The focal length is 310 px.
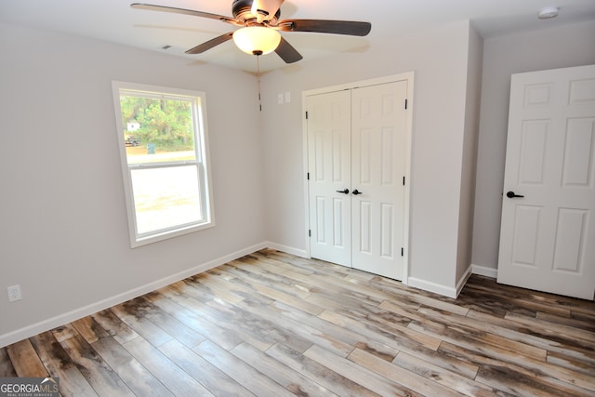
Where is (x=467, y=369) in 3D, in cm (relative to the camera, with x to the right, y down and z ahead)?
(112, 113, 204)

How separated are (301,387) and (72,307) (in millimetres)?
2216

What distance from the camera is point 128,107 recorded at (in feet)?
9.96

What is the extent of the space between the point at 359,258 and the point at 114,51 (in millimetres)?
3289

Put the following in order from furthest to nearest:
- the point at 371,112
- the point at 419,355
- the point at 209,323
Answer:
the point at 371,112
the point at 209,323
the point at 419,355

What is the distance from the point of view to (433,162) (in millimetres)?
2957

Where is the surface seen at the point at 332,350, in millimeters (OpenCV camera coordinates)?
(257, 1125, 2273)

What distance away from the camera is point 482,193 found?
3371mm

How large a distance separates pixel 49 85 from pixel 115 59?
602 mm

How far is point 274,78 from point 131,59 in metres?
1.71

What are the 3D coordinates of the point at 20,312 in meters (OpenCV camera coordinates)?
(-2.25, 0.93, 2.51)

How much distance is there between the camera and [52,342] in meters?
2.46

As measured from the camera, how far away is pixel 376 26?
2.68 m

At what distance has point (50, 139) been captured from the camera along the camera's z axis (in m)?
2.56

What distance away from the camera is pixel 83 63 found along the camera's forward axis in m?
2.69

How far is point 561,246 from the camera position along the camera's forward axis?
2.91m

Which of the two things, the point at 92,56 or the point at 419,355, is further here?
the point at 92,56

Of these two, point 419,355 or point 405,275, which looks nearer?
point 419,355

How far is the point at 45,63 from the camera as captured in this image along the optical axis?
2.50 meters

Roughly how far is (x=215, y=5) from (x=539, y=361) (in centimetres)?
331

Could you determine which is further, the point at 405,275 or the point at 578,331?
the point at 405,275

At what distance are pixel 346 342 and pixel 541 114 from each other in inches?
106

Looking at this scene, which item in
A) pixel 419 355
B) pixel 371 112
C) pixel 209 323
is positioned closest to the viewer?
pixel 419 355
